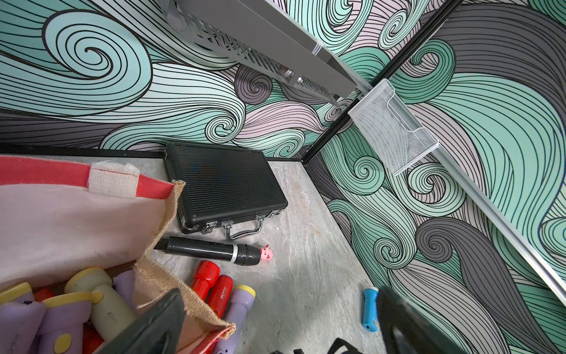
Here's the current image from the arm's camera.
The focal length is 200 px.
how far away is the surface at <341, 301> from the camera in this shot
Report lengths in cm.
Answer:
58.8 cm
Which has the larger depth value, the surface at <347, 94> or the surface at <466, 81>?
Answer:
the surface at <466, 81>
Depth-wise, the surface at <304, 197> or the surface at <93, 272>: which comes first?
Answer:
the surface at <93, 272>
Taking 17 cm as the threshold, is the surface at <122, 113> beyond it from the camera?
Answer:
yes
